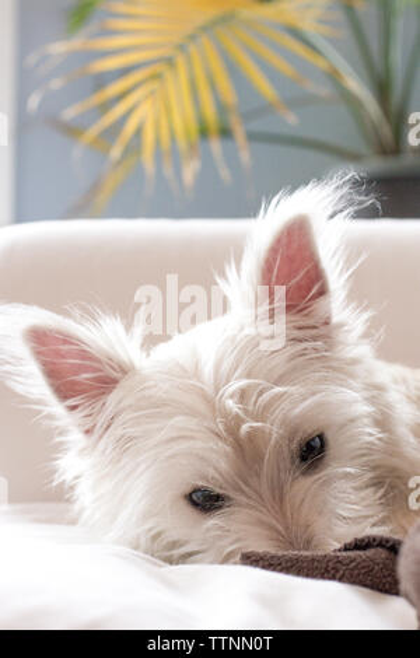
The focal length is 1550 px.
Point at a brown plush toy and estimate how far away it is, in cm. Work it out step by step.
Location: (340, 563)
Endpoints: (241, 560), (395, 564)
Size in the image = sqrt((395 - 241)^2 + (564 - 560)^2) = 154 px
True size ≈ 6.7 cm
Distance = focal length * true size / size in the image = 1550 * 6.7 / 154 = 67.4 cm
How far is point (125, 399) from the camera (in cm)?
79.9
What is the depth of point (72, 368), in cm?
81.9
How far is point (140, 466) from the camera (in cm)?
78.9
